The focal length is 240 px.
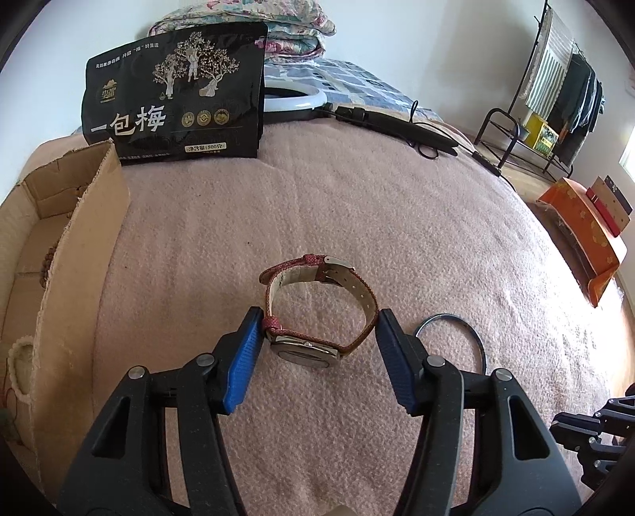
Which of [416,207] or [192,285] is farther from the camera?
[416,207]

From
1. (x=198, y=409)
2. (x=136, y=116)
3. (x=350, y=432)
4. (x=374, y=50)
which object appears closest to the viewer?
(x=198, y=409)

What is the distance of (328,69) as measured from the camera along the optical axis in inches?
32.09

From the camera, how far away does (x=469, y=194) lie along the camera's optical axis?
0.917 feet

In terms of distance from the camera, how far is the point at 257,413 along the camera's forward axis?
103 millimetres

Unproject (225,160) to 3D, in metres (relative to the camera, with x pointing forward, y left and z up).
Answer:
(0.239, 0.100, 0.097)

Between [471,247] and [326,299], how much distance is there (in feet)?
0.527

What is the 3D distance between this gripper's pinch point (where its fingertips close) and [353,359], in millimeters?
35

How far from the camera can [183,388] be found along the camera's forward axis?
0.058 metres

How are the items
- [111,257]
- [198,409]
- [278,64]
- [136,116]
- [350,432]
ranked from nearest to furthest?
1. [198,409]
2. [350,432]
3. [111,257]
4. [136,116]
5. [278,64]

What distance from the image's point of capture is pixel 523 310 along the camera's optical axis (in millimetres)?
170

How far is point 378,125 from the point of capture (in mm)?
340

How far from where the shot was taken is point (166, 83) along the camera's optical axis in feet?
0.573

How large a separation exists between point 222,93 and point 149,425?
0.260 metres

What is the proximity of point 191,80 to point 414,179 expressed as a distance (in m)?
0.277

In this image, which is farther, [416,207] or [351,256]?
[416,207]

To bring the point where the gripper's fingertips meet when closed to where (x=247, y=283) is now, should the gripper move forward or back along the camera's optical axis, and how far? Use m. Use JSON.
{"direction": "forward", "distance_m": 0.022}

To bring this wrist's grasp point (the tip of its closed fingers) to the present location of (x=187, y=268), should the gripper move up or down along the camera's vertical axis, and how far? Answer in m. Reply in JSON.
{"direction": "up", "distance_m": 0.022}

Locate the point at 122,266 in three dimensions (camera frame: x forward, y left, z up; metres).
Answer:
(0.140, 0.146, -0.012)

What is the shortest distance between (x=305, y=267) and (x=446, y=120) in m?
2.069

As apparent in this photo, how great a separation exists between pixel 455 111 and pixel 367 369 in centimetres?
210.9

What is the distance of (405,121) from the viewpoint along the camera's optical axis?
0.339m

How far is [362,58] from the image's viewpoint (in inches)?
45.76

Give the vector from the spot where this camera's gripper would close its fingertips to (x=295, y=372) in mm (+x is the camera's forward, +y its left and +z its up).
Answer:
(-9, 13, -32)

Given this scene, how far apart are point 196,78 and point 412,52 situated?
1643 millimetres

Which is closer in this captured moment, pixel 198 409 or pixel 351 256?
pixel 198 409

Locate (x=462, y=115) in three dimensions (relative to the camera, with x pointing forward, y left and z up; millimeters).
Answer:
(1536, -1192, 1110)
